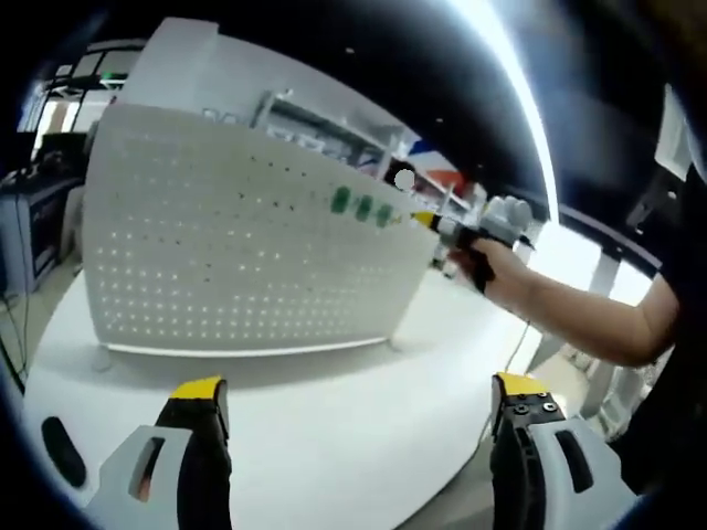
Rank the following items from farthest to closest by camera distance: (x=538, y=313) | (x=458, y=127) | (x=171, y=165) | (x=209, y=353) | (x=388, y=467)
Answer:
(x=458, y=127), (x=209, y=353), (x=388, y=467), (x=538, y=313), (x=171, y=165)

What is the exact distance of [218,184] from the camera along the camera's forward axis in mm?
247

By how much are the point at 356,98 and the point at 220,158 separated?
3252 mm

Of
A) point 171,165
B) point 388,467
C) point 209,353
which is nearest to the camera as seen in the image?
point 171,165

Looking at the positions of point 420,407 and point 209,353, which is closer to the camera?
point 209,353

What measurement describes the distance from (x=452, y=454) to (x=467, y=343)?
0.562 metres

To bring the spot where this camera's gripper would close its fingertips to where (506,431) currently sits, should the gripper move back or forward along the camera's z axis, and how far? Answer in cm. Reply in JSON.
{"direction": "back", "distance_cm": 6.5}

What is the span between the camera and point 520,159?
295.2 centimetres

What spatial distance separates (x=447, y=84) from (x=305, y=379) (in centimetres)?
319.3

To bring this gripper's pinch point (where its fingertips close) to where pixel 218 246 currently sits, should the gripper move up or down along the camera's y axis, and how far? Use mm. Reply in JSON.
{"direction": "up", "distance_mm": 82}

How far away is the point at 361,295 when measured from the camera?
0.496 meters

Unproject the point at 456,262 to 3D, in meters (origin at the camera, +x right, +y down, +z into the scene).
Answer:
(0.161, -0.012, 0.357)

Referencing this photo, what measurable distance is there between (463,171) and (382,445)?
5194 mm

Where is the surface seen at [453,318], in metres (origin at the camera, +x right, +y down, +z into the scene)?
(0.454, 0.231, 1.030)

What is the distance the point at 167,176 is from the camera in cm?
20.0

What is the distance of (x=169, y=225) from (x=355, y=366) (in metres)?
0.445

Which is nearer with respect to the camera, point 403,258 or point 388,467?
point 388,467

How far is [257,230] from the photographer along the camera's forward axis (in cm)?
30.9

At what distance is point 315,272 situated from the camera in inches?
15.74

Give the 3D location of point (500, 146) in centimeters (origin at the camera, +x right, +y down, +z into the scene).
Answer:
(231.7, -199.1, 288.7)

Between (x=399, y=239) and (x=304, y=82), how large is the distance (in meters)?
2.863

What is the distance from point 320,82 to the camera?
2.243 m

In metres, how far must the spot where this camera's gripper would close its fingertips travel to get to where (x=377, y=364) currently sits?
0.436

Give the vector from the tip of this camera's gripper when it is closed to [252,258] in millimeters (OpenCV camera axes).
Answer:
(-152, -66, 198)

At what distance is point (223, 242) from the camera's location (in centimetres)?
28.6

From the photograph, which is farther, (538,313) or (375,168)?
(375,168)

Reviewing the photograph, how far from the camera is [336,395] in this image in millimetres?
387
